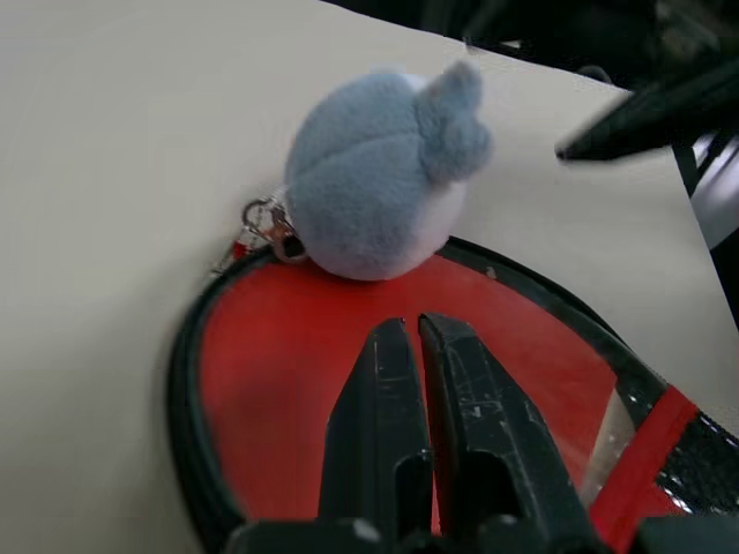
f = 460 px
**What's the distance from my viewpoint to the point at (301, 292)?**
~7.2 inches

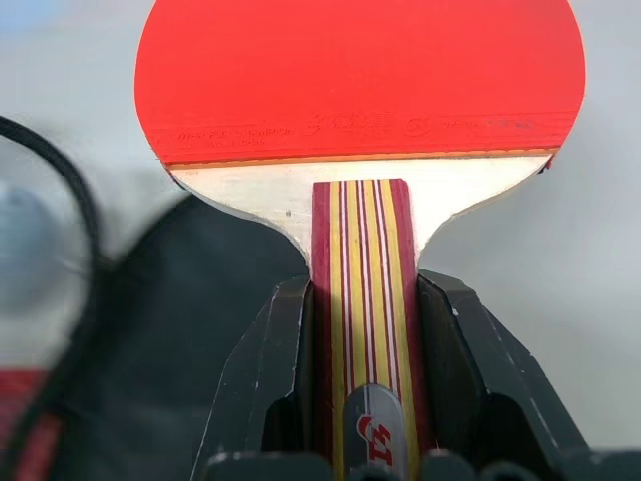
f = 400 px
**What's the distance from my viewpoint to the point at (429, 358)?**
~3.1 inches

